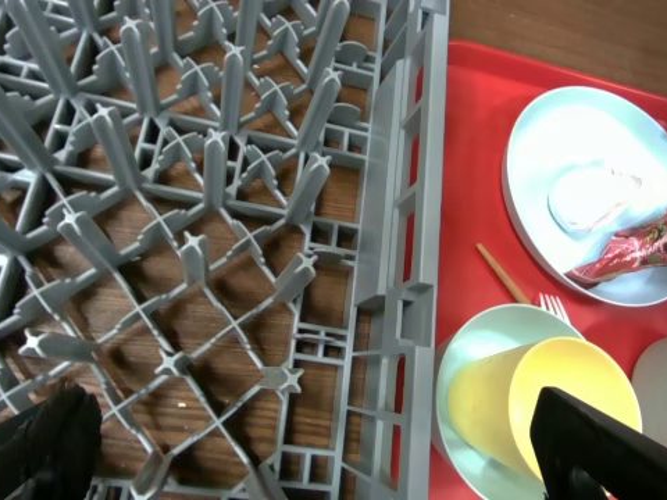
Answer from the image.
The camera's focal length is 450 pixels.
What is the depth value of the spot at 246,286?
29.1 cm
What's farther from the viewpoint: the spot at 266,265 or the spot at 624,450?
the spot at 266,265
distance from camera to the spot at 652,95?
41.4 cm
